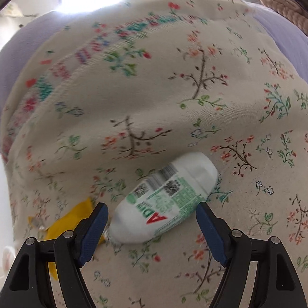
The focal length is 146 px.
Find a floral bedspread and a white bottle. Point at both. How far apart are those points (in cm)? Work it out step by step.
Floral bedspread: pixel (199, 106), depth ≈ 9.9 cm
White bottle: pixel (166, 196), depth ≈ 12.2 cm
Difference across the image ≈ 7.4 cm
Depth difference = 12.2 − 9.9 = 2.3 cm
Straight-line distance = √(difference across the image² + depth difference²) = √(7.4² + 2.3²) = 7.7 cm
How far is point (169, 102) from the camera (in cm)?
10.5
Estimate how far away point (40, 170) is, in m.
0.128
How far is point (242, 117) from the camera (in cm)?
9.7
